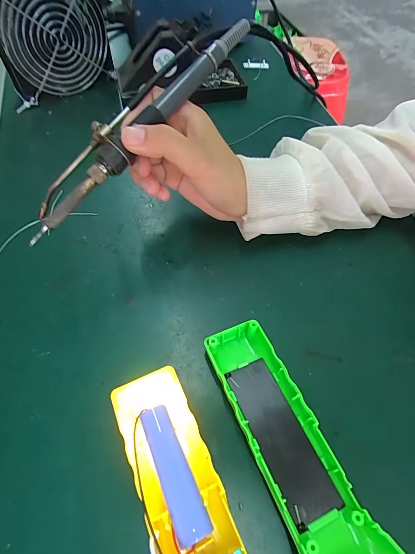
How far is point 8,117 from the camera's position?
359 mm

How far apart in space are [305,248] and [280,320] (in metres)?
0.078

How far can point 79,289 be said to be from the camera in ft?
0.815

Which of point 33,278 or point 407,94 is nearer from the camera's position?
point 33,278

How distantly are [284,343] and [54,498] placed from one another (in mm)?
173

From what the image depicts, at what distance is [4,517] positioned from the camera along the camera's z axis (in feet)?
0.564

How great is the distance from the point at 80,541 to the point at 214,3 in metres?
0.588

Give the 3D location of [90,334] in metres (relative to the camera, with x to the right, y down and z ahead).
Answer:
(-0.087, 0.043, 0.228)

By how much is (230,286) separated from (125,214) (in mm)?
120

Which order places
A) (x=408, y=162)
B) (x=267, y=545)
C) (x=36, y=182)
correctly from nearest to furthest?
(x=267, y=545)
(x=408, y=162)
(x=36, y=182)

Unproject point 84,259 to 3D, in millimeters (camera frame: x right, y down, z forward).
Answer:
(-106, -15, 264)

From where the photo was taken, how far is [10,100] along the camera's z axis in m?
0.371

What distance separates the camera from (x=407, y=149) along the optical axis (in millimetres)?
255

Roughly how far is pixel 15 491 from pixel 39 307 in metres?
0.119

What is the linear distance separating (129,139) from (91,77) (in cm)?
26.3

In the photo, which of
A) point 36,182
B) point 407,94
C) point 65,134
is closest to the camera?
point 36,182

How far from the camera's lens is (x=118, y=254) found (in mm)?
266

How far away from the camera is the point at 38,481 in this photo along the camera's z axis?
18.1 centimetres

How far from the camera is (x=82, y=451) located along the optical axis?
18.9 centimetres

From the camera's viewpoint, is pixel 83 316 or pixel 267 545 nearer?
pixel 267 545

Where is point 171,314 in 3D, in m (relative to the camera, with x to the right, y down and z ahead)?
(-0.028, 0.030, 0.238)

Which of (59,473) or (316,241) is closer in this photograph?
(59,473)

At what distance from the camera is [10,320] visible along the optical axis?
231mm
